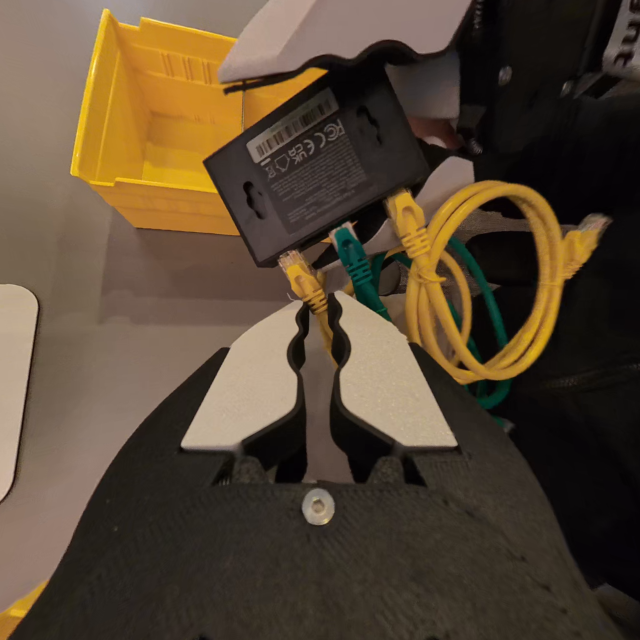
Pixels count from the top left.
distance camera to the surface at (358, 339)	9.6 centimetres
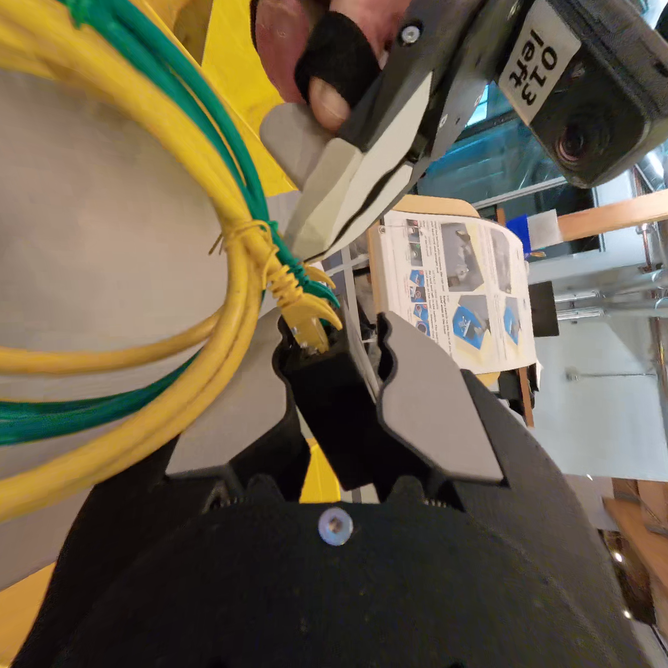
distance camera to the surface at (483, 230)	52.4 centimetres
